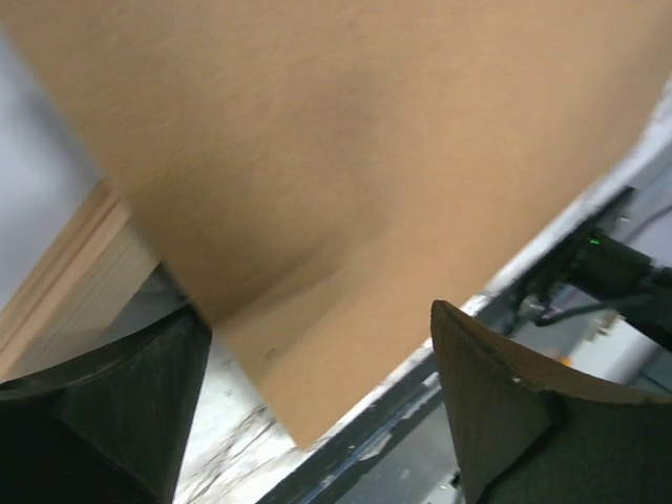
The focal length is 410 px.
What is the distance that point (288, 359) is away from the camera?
18.6 centimetres

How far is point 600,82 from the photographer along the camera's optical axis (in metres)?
0.255

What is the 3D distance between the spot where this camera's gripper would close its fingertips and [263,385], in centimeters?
6.2

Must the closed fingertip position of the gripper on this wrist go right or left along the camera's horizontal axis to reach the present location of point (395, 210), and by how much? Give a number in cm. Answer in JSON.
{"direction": "right", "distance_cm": 3.1}

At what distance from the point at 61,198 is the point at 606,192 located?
0.463 metres

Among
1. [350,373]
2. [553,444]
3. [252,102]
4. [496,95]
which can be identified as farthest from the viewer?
[350,373]

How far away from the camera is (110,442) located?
0.273ft

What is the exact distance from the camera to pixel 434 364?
358mm

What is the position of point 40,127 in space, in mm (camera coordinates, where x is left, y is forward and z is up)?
(68, 93, 30)

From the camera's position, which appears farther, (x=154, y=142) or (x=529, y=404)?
(x=154, y=142)

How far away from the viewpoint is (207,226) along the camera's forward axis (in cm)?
11.7

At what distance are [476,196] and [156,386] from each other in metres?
0.181

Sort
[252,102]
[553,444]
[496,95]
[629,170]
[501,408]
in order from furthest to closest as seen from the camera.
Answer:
[629,170] > [496,95] > [252,102] > [501,408] > [553,444]

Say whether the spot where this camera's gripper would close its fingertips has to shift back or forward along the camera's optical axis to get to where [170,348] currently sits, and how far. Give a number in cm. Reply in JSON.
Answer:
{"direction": "back", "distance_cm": 3.7}

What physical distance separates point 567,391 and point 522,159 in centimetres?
19.7

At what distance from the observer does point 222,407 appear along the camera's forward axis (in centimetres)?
19.6

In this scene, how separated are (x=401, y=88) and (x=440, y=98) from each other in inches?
0.93

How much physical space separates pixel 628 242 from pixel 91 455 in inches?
28.66

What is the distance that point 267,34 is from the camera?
3.97 inches

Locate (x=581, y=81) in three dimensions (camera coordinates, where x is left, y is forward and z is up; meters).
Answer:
(-0.140, 0.236, 0.102)

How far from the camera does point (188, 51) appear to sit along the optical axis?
9.1 centimetres

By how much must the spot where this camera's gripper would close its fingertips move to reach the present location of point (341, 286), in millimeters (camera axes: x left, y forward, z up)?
(-8, 32, 6)

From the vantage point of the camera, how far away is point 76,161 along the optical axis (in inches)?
3.97

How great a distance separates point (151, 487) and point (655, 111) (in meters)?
0.479

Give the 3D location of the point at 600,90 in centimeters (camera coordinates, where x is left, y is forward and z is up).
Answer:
(-16.8, 26.2, 10.7)

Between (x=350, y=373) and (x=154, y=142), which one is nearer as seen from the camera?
(x=154, y=142)

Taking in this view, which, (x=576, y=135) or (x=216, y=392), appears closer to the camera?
(x=216, y=392)
